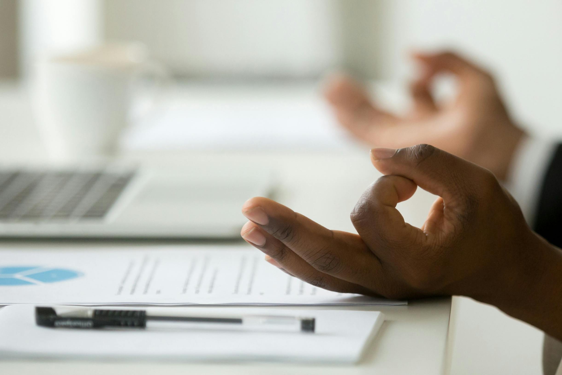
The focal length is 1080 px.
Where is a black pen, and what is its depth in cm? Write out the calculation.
Location: (162, 322)
Edge pixels: (34, 316), (313, 324)
Size in pixels = √((313 − 34)² + (324 − 316)²) = 279 px
True size ≈ 13.2 cm
Distance from the camera = focal length × true size ÷ size in pixels = 1080 × 13.2 ÷ 279 = 51.1 cm
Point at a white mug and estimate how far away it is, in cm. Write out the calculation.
Location: (94, 98)
Edge pixels: (43, 134), (147, 59)
Size in pixels = √((147 − 43)² + (134 − 59)²) = 128 px
True size ≈ 11.5 cm
Distance from the camera = focal length × true size ÷ size in pixels = 1080 × 11.5 ÷ 128 = 97.0 cm
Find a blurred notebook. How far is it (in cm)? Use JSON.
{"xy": [171, 344], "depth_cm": 49.6}
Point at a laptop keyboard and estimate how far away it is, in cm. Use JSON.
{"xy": [40, 196], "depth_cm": 74.2}
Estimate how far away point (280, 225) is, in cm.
52.1
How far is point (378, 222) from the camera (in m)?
0.523
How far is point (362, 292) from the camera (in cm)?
56.0
